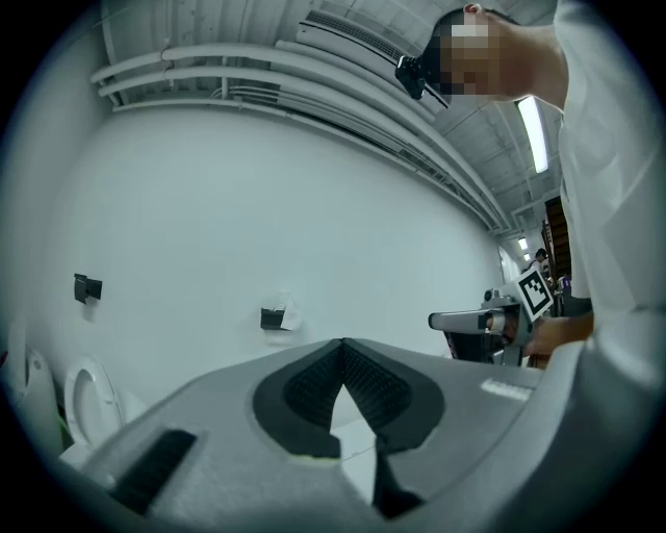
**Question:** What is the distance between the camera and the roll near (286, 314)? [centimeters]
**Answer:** About 63.9 centimeters.

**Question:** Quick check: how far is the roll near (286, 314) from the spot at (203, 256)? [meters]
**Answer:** About 0.500 meters.

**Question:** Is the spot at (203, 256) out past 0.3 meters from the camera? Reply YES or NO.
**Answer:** YES.

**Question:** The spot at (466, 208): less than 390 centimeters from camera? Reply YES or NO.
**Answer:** YES.

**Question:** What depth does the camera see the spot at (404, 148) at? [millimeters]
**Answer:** About 1323 millimeters.

